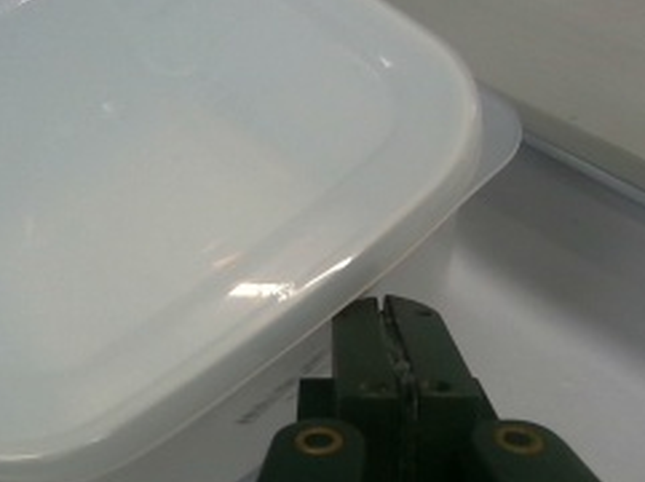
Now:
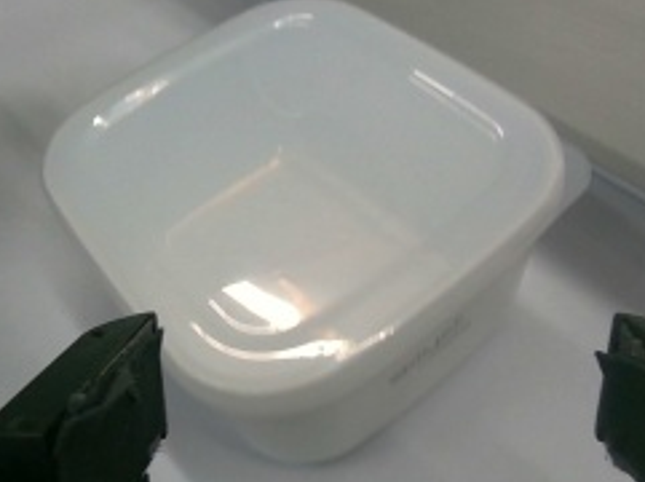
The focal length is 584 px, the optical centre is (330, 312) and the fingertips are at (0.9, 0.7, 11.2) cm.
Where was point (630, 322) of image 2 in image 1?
[390, 303]
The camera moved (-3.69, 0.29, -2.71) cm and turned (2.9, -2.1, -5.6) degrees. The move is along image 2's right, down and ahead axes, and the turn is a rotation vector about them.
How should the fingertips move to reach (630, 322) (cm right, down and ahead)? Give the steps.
In image 1: (390, 303)
Lens distortion: small
With the camera's turn undone = (390, 303) rotated by (-2.9, 2.1, 5.6) degrees = (411, 340)
Shift in x = 411 - 630 = -219 px
Pixels from centre = 411 - 330 = 81 px
Depth = (focal length * move right - pixels from centre * move ahead) / shift = (584 * (-3.69) - 81 * (-2.71)) / (-219) = (-2154.96 - (-219.51)) / (-219) = -1935.45 / (-219) = 8.8 cm
Right of the camera = (x - centre x) * depth / focal length = (630 - 330) * 8.8 / 584 = 4.5 cm
Down from the camera = (y - centre y) * depth / focal length = (322 - 312) * 8.8 / 584 = 0.2 cm
Offset = (right, down, depth) - fingertips = (4.5, 0.2, 8.8) - (0.9, 0.7, 11.2) = (3.6, -0.5, -2.4) cm
Would closing now pinch that exact spot? maybe
